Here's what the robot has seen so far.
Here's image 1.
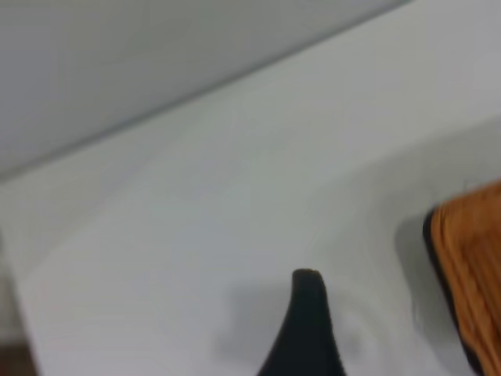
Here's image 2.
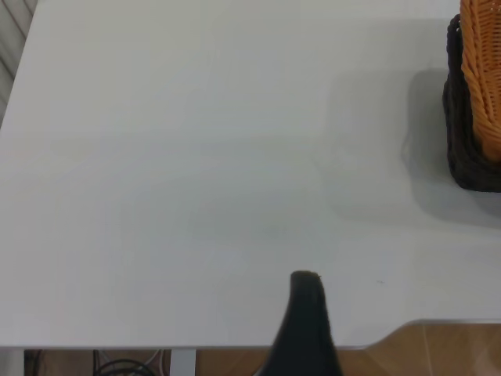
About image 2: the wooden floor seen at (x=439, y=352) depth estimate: 54 in
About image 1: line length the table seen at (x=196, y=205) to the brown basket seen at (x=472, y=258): 13 in
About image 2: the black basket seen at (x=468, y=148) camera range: 18 in
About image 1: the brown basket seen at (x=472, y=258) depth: 21 in
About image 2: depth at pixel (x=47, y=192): 21 in
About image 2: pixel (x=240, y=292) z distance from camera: 19 in
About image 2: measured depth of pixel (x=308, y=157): 22 in
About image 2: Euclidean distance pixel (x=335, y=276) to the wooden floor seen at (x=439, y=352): 41 in
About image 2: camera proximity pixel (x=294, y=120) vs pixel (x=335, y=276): pixel (x=335, y=276)
